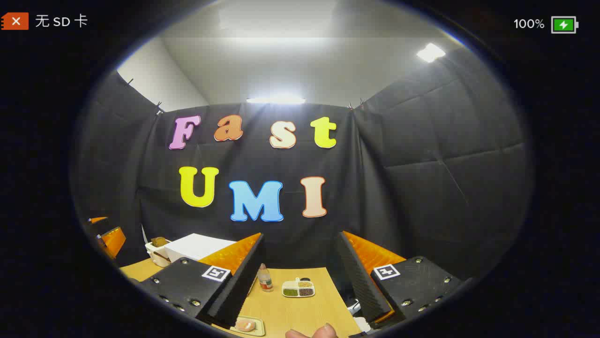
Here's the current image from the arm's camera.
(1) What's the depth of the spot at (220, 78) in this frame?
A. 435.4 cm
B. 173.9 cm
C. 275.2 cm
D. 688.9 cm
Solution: B. 173.9 cm
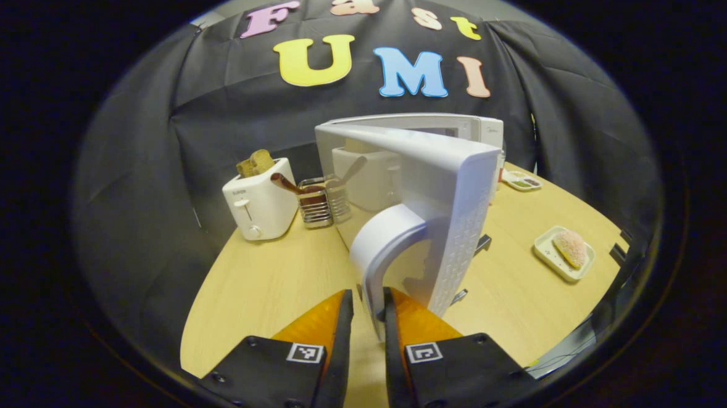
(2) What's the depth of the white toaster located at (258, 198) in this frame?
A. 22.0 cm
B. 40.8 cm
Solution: B. 40.8 cm
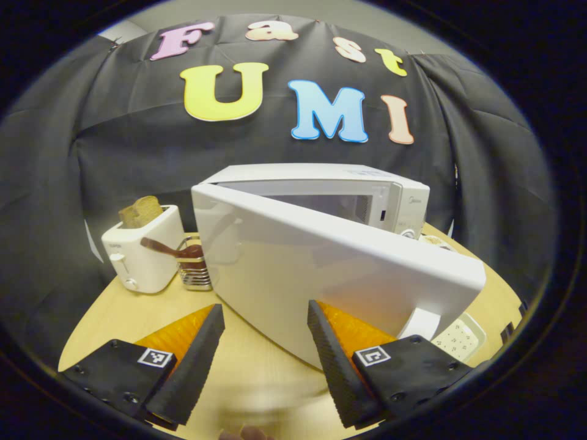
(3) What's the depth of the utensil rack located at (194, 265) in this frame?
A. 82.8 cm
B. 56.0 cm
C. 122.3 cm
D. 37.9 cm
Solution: D. 37.9 cm
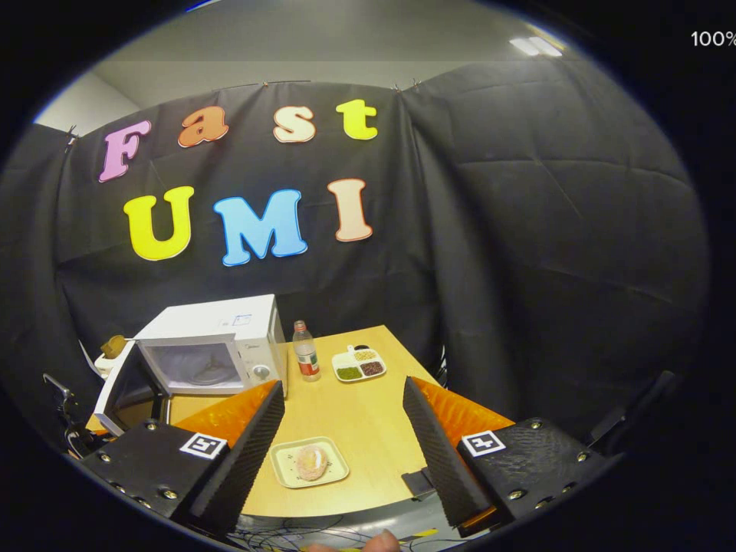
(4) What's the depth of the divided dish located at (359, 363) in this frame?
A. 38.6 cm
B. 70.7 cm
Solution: B. 70.7 cm
